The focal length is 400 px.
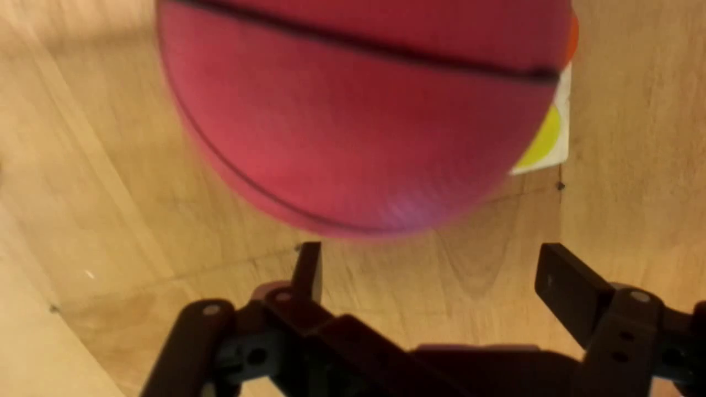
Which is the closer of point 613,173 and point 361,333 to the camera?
point 361,333

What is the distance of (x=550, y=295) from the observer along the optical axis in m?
0.150

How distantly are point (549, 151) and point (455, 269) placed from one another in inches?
3.61

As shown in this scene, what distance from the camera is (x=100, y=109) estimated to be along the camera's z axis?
190mm

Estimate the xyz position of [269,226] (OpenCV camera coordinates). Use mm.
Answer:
(-48, 15, 227)

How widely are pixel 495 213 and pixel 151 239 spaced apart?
0.639 feet

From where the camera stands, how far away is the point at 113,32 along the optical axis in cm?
17.6

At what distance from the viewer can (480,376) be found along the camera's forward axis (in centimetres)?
8.8

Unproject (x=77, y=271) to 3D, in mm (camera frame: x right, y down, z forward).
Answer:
(-159, 40, 232)

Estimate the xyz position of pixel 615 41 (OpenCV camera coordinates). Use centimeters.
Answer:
(12.4, -7.6, 19.3)

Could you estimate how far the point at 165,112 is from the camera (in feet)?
0.635

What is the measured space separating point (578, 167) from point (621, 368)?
0.168 metres

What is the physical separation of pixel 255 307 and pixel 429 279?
158 millimetres

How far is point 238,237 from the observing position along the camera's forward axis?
0.752ft

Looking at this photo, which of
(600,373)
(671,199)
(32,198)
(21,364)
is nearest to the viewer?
(600,373)

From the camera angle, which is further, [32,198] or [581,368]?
[32,198]

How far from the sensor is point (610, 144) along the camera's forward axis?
219 mm

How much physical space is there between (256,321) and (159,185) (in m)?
0.131

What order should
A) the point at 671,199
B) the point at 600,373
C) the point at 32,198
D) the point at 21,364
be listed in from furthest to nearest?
the point at 21,364 → the point at 671,199 → the point at 32,198 → the point at 600,373

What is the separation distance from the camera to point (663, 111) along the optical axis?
21.2 centimetres

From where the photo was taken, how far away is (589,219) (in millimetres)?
241

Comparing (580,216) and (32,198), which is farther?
(580,216)
